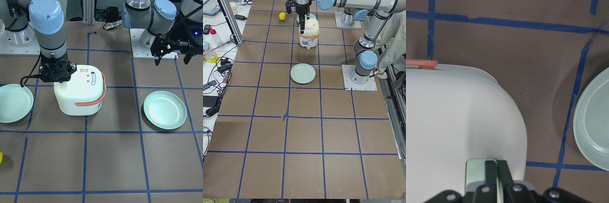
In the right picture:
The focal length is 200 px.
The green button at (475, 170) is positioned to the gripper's left.
